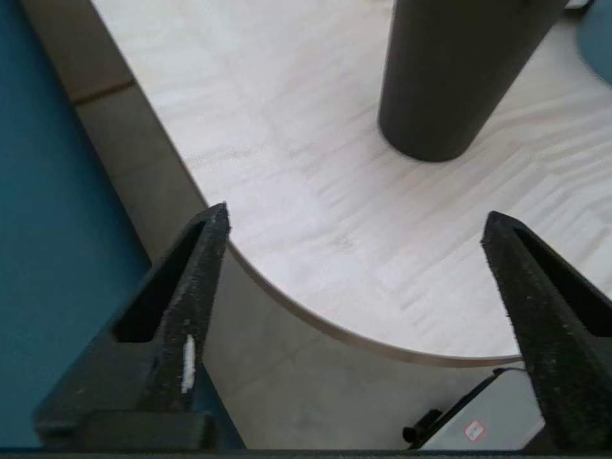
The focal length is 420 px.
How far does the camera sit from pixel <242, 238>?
233 millimeters.
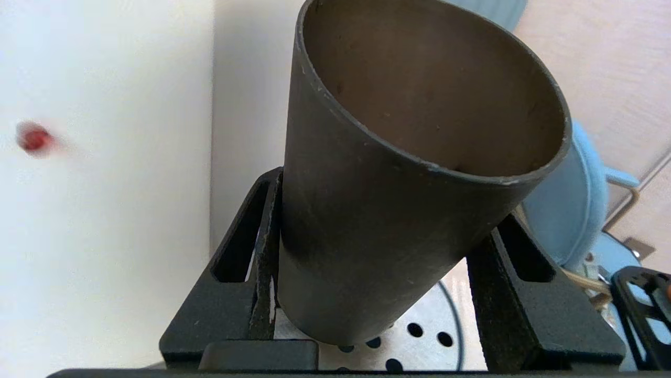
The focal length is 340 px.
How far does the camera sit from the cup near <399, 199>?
85 millimeters.
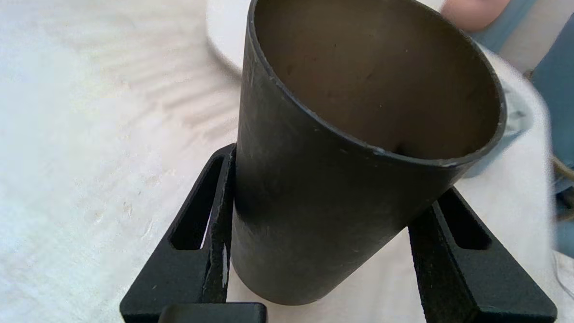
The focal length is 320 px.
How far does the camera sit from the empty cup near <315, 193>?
97 millimeters.
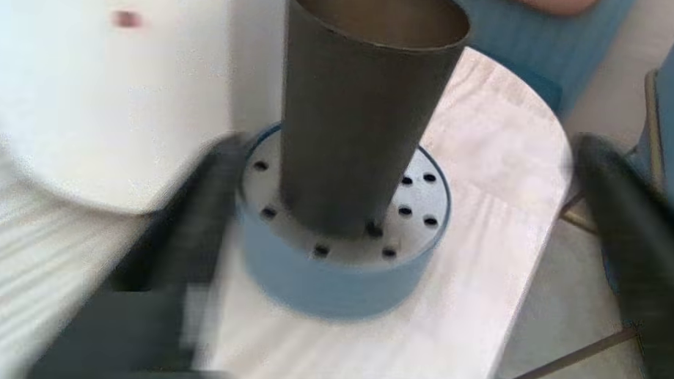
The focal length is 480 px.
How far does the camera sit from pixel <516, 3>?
1083 millimeters.
